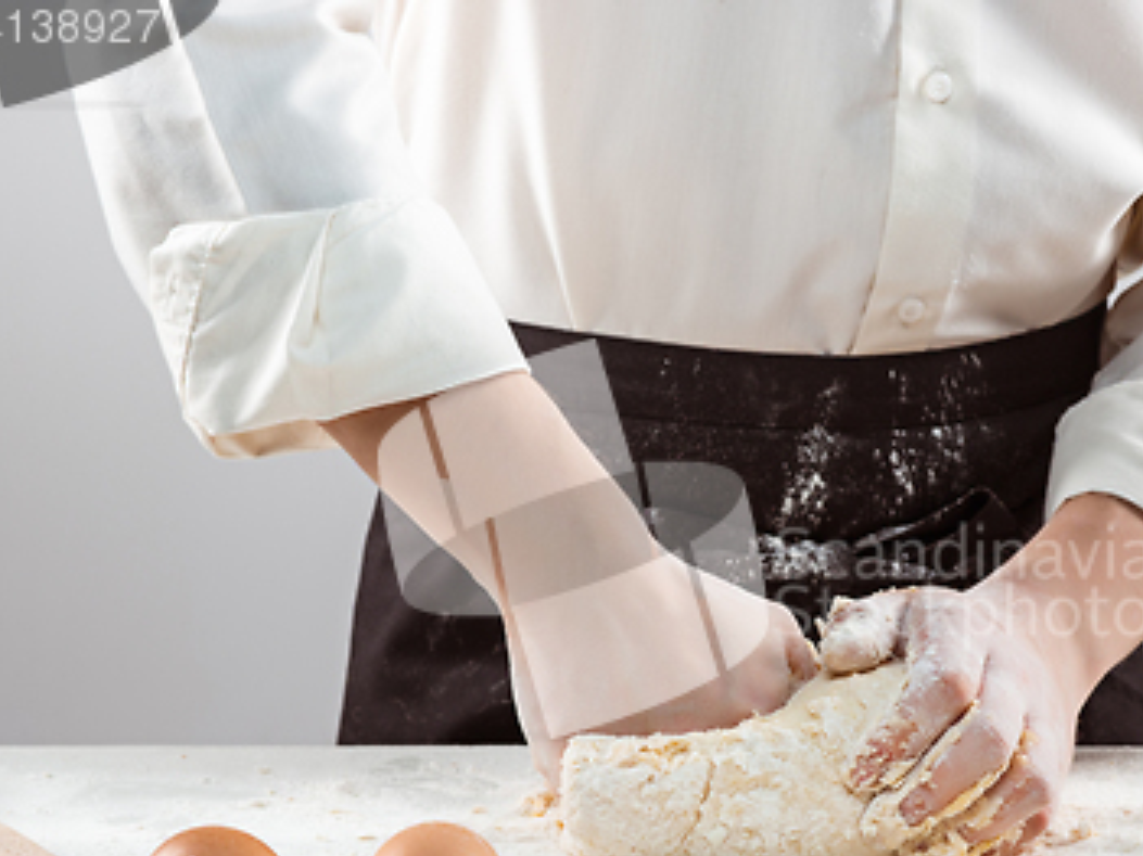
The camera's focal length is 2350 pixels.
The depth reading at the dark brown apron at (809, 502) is 45.0in.
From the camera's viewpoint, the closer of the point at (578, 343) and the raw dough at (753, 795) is the raw dough at (753, 795).
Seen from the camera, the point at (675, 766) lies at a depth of 36.6in.
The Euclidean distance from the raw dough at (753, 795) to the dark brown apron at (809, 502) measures 9.8in.
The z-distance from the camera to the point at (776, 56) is 42.3in.
